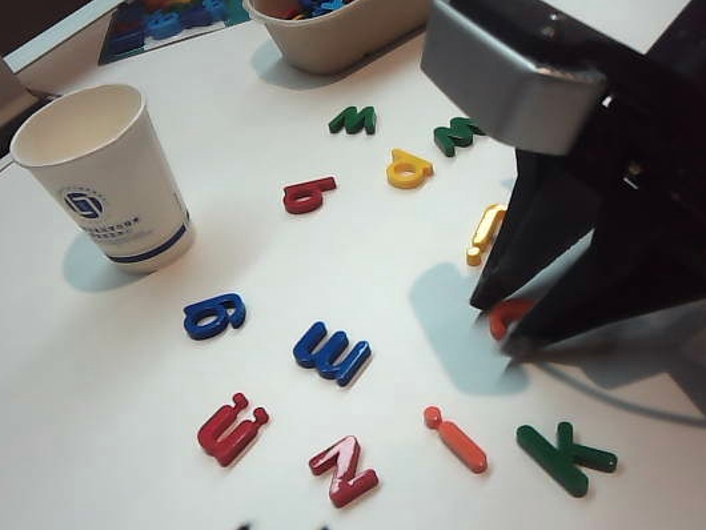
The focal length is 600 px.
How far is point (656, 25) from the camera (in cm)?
40.0
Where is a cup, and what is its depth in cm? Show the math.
Position in the image: (80, 160)
Opposite edges: (72, 218), (156, 137)
Span in pixels = √((156 - 72)² + (218 - 137)²) = 117 px
Actual span ≈ 6.1 cm
Distance from the camera = focal length · actual span / span in pixels = 600 · 6.1 / 117 = 31.3 cm
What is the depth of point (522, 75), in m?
0.163
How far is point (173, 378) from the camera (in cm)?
29.5
